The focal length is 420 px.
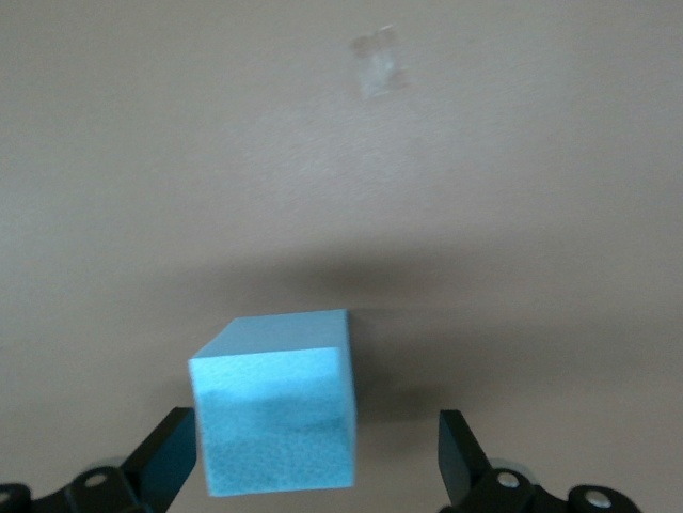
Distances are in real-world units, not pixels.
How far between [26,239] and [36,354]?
0.205 feet

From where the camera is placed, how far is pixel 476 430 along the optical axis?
0.734 ft

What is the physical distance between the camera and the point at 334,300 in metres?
0.21

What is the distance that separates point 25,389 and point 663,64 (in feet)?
1.20

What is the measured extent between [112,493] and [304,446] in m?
0.07

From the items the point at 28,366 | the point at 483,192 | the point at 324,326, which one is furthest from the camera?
the point at 28,366

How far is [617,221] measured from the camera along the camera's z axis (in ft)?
0.67

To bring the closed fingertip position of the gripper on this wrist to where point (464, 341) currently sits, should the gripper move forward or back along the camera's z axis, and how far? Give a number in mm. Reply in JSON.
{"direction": "forward", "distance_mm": 52}

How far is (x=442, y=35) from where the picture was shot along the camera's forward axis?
0.19 meters

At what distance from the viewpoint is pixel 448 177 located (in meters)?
0.20

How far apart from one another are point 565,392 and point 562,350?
24 mm

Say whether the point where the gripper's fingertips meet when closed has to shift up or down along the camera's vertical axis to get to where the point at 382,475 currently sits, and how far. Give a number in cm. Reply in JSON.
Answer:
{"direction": "down", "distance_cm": 5.7}

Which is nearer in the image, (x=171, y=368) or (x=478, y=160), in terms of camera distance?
(x=478, y=160)

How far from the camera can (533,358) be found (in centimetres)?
21.6

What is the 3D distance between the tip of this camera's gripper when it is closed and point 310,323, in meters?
0.04

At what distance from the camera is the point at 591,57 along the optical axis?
0.19 meters

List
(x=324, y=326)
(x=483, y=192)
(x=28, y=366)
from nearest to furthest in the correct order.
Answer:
(x=324, y=326)
(x=483, y=192)
(x=28, y=366)

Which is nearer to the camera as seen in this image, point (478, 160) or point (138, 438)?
point (478, 160)

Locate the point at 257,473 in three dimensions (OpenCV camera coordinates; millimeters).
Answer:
(-33, 79, 153)

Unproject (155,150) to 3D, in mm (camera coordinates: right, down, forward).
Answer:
(-94, -55, 204)

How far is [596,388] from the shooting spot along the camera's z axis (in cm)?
21.8

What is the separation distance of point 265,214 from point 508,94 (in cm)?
13.1

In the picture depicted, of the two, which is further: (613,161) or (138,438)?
(138,438)

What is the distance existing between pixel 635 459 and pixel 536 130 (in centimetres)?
18.4

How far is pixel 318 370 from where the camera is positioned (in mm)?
149

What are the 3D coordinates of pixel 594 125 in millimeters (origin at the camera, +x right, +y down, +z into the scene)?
(120, -65, 197)

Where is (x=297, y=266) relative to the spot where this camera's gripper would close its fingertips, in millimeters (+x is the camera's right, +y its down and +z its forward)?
(-14, -59, 47)
